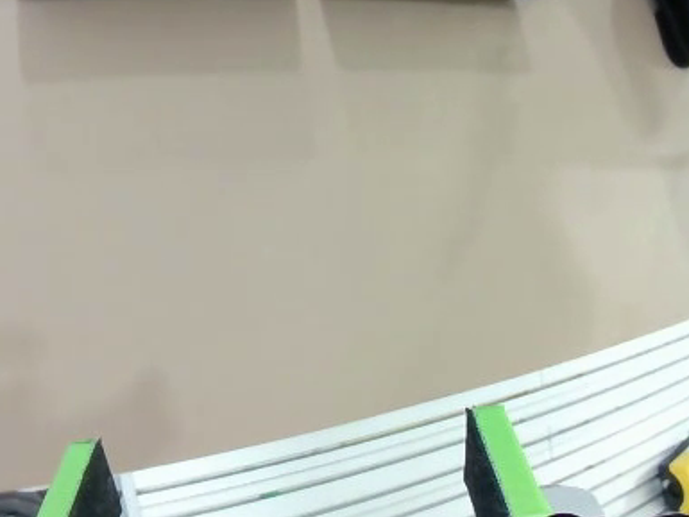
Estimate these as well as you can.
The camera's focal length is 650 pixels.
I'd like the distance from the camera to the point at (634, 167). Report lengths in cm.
66.2 centimeters

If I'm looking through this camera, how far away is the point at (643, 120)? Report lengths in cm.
68.1 centimeters

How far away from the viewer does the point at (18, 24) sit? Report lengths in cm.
41.6 centimeters

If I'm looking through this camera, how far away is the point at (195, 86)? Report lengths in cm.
46.8 centimeters

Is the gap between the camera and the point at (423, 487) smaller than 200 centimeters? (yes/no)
yes

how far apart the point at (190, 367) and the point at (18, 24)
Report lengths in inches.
11.2 inches

